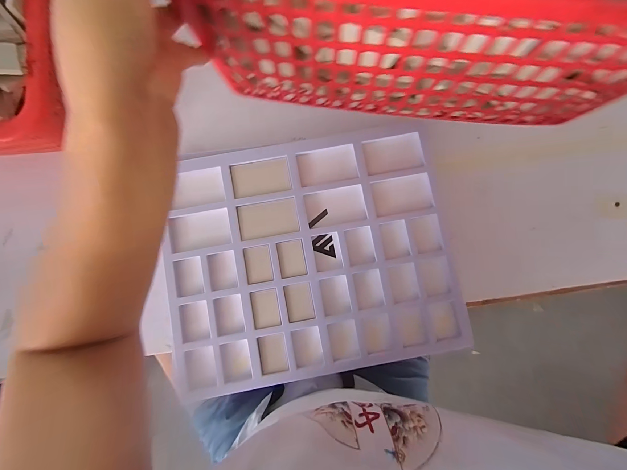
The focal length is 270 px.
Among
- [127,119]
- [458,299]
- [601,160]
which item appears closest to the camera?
[127,119]

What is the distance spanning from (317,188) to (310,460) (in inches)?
12.63

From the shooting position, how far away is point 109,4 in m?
0.13

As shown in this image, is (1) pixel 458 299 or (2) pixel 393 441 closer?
(2) pixel 393 441

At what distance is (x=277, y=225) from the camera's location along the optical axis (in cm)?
40.3

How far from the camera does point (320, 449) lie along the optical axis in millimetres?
217

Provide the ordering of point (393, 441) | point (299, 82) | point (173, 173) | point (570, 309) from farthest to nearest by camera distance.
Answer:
1. point (570, 309)
2. point (299, 82)
3. point (393, 441)
4. point (173, 173)

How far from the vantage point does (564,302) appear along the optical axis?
1.07 meters

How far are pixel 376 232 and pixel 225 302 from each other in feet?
0.81

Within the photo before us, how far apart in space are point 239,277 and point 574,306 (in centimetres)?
132.7

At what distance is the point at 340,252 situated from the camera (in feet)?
1.30

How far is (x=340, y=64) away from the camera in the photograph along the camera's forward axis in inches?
8.98

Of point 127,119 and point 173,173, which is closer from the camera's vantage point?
point 127,119

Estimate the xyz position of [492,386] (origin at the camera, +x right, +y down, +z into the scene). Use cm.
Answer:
(74.8, 63.0, 110.5)

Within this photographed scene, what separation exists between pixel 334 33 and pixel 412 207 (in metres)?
0.27

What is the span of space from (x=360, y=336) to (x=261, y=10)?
37.9cm

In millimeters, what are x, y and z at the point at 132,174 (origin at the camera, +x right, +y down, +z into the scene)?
(-111, -37, 163)

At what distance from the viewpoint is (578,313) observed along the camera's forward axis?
3.406 ft

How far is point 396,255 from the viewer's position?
397mm

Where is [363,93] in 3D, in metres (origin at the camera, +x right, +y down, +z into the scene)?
(0.050, -0.143, 0.266)

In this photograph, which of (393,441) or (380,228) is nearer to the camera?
(393,441)

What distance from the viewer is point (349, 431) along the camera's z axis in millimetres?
240

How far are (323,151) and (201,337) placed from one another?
331 millimetres
